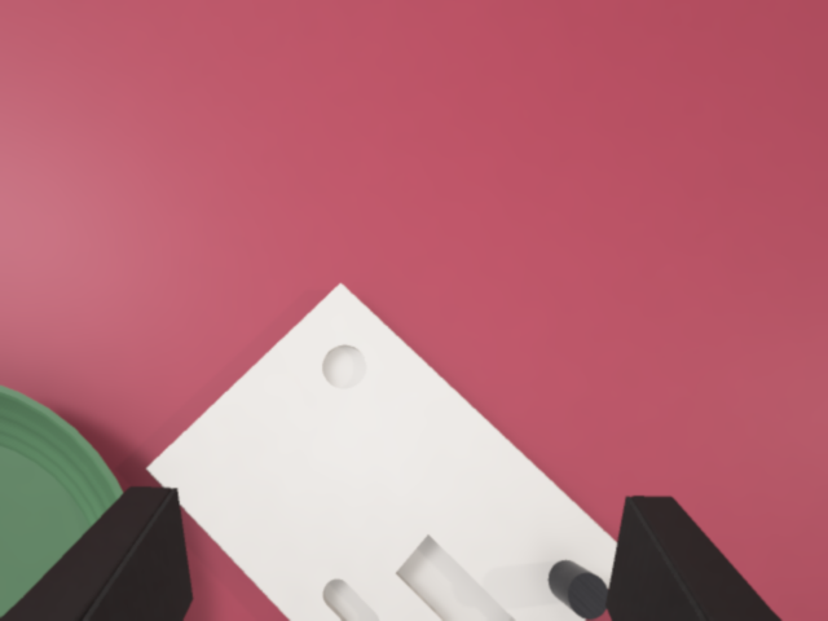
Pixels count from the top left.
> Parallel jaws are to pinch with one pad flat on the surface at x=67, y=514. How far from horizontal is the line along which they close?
90°
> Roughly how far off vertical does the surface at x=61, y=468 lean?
53°
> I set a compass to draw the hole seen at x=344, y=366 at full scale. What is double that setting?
20 mm
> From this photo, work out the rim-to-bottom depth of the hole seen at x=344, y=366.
4 mm
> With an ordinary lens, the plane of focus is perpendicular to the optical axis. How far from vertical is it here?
75°
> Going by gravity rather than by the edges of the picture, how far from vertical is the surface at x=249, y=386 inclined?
90°
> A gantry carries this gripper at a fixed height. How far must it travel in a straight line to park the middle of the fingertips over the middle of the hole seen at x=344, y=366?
52 mm
